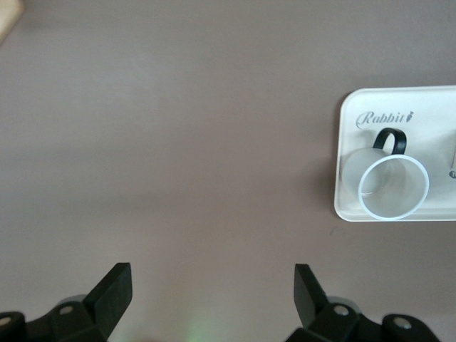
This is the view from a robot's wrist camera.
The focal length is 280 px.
If the cup were pushed sideways toward the image's middle, would it go right or left? Format: JSON
Answer:
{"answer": "left"}
Stitching this image onto the left end of a panorama, would the cup sit nearer the stitch line than the far edge? Format: JSON
Answer:
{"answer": "yes"}
